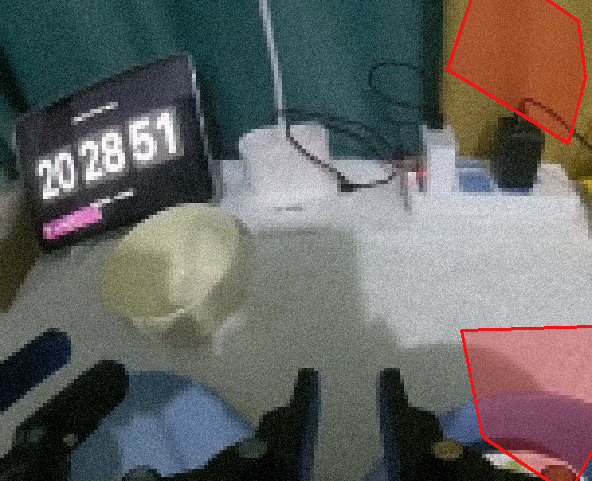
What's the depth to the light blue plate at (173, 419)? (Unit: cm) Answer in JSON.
{"answer_cm": 22.1}
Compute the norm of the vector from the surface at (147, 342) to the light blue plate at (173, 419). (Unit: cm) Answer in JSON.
{"answer_cm": 9.4}
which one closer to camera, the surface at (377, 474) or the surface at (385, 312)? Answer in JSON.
{"answer": "surface at (377, 474)"}
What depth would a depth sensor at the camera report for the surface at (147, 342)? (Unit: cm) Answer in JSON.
{"answer_cm": 29.7}
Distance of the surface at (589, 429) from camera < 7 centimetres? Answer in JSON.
{"answer": false}
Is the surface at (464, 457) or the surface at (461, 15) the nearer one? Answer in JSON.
{"answer": "surface at (464, 457)"}
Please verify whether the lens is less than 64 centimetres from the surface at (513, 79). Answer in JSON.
{"answer": true}
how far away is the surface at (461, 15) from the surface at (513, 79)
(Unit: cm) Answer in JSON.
{"answer_cm": 8.2}
